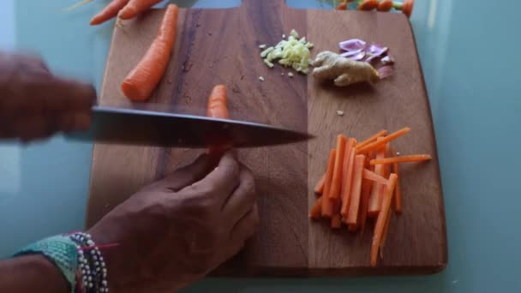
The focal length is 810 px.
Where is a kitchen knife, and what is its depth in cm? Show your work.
Location: (179, 130)
Opposite edges: (68, 134), (311, 137)
Size in the image = √((311 − 68)² + (137 − 134)²) = 243 px
Physical size ≈ 20.1 cm
Depth = focal length × physical size ÷ size in the image = 810 × 20.1 ÷ 243 = 67.0 cm
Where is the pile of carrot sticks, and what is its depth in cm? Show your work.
Location: (362, 185)
Opposite edges: (347, 228), (383, 130)
Size in the image = √((383 − 347)² + (228 − 130)²) = 104 px
Physical size ≈ 9.0 cm
Depth = focal length × physical size ÷ size in the image = 810 × 9.0 ÷ 104 = 70.1 cm
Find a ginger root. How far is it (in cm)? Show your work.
Location: (343, 69)
Opposite edges: (311, 63), (379, 76)
Size in the image = √((379 − 311)² + (76 − 63)²) = 69 px
Physical size ≈ 6.7 cm
Depth = focal length × physical size ÷ size in the image = 810 × 6.7 ÷ 69 = 78.7 cm
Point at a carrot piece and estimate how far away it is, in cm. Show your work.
Location: (382, 218)
Opposite edges: (371, 266), (393, 173)
Size in the image = √((393 − 371)² + (266 − 173)²) = 96 px
Physical size ≈ 8.0 cm
Depth = focal length × physical size ÷ size in the image = 810 × 8.0 ÷ 96 = 67.5 cm
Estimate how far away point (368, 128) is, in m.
0.765
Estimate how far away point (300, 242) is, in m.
0.700
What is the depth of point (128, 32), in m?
0.842
